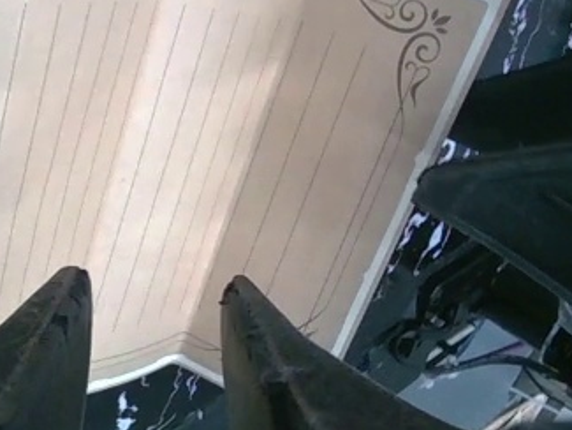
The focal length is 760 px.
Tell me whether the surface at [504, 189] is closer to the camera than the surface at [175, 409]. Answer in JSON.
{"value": true}
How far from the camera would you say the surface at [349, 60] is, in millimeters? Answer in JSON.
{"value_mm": 265}
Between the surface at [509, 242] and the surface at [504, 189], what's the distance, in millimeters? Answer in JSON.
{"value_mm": 18}
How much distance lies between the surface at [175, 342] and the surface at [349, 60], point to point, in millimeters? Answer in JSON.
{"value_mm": 141}
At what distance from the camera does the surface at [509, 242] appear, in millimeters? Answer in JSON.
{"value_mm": 245}
